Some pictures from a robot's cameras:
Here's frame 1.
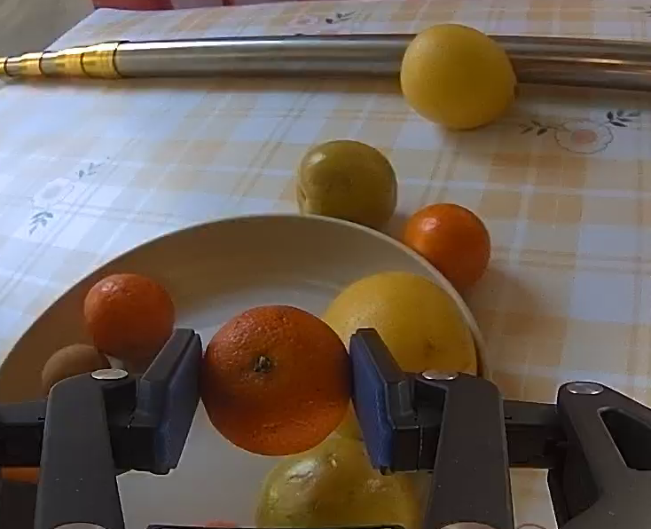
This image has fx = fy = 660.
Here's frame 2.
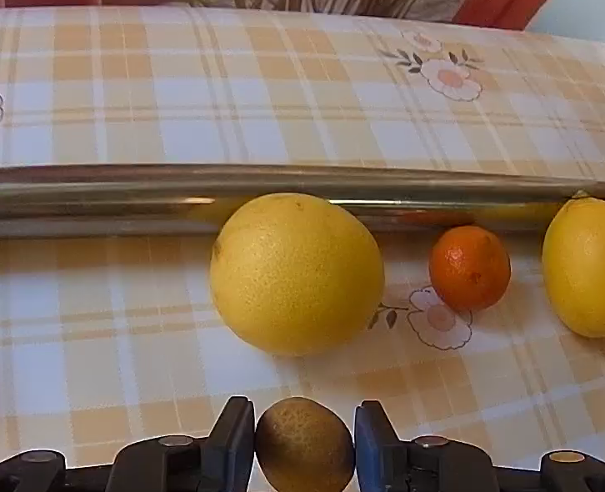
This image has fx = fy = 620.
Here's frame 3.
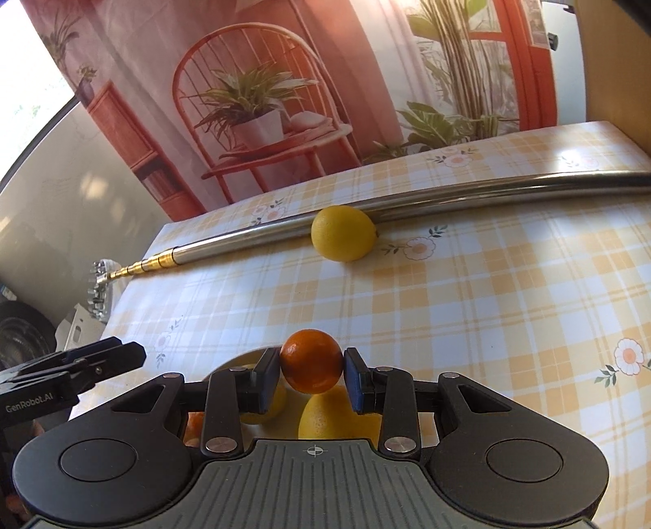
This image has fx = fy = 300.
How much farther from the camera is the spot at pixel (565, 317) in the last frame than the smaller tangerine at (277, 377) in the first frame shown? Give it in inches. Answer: 1.6 inches
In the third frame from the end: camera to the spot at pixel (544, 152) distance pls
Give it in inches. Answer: 12.7 inches
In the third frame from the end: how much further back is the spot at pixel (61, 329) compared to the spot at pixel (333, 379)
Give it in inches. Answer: 5.6 inches
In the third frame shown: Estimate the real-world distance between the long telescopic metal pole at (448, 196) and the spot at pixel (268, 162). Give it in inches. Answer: 23.6 inches
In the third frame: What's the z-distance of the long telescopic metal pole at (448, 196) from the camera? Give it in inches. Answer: 10.6 inches
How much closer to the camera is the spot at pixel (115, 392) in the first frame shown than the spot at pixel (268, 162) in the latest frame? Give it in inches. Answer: 26.0 inches
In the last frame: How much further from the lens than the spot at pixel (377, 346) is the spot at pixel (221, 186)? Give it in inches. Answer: 24.7 inches
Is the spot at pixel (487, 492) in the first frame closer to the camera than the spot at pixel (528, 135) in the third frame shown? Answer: Yep
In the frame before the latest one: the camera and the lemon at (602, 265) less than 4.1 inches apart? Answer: Nope
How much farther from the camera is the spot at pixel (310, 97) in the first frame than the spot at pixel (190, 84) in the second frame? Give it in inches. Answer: 4.9 inches
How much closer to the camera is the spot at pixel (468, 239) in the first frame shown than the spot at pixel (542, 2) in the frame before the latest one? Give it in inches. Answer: 15.9 inches
